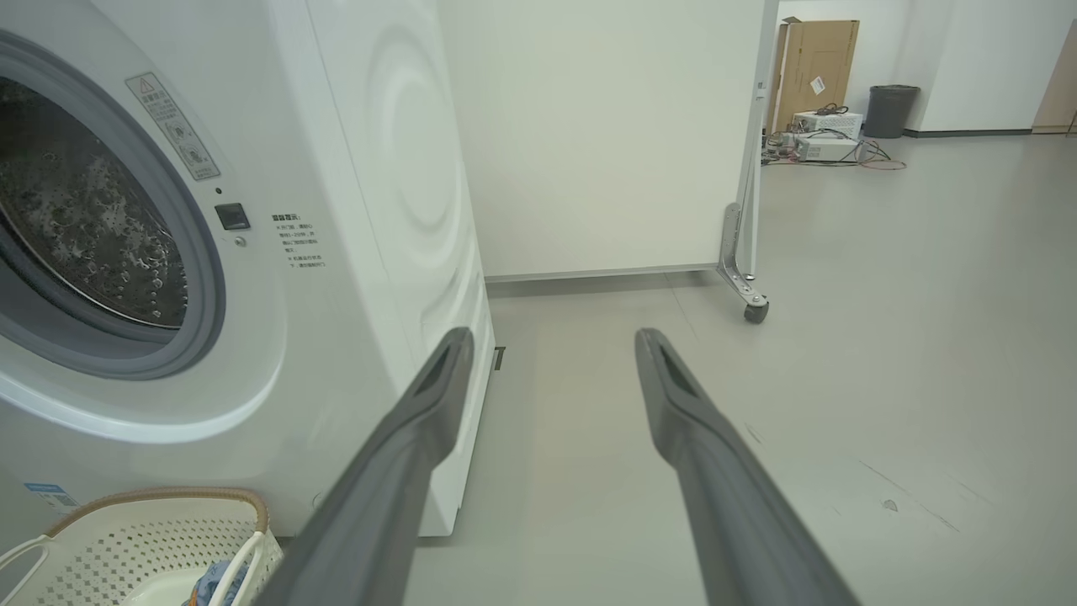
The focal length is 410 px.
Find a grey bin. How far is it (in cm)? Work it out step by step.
Location: (888, 110)
Edge pixels: (868, 107), (909, 114)
Size in the image = sqrt((909 - 868)**2 + (114 - 107)**2) = 42 px
Actual size ~ 26.0 cm
Distance = focal length * actual size / size in the image = 410 * 26.0 / 42 = 253.8 cm
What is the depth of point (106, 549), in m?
0.52
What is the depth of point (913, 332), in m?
0.89
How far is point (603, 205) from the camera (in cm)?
102.1
